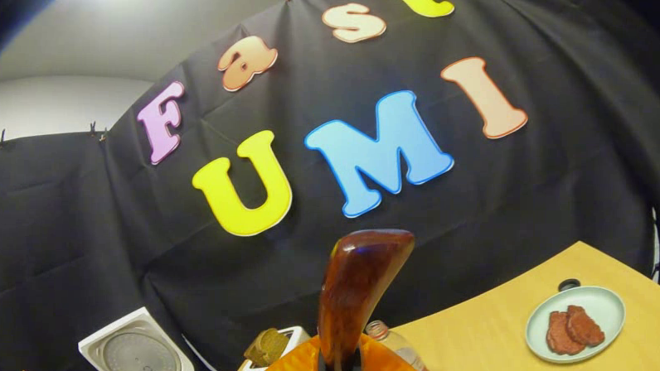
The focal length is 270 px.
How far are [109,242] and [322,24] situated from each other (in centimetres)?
129.2

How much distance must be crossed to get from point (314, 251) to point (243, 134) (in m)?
0.485

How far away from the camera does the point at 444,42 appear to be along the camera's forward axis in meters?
0.682

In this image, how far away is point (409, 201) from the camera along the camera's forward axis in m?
0.710

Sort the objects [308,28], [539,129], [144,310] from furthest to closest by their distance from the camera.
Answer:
[308,28]
[539,129]
[144,310]

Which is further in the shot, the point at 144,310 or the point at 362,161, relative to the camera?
the point at 362,161

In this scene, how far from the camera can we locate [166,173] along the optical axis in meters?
0.893

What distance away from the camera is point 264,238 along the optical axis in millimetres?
812

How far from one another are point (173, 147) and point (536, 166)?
1224 millimetres

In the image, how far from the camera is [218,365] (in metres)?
0.863

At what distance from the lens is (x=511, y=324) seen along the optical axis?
1.262 ft

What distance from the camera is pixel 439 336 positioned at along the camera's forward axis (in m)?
0.484

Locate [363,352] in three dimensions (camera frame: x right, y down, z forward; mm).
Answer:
(16, 88, 101)

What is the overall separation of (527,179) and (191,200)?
42.87 inches

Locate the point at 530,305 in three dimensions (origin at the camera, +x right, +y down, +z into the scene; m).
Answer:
(0.438, 0.275, 0.399)

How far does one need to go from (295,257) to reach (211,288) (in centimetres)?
38.8

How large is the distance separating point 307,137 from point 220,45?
0.653 meters

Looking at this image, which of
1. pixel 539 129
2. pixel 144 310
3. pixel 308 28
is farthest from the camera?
pixel 308 28

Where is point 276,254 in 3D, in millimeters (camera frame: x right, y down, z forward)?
(-170, 244, 804)

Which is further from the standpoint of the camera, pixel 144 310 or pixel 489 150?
pixel 489 150

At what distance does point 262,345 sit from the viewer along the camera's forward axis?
1.474 feet

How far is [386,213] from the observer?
726 mm

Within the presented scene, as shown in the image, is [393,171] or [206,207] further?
[206,207]
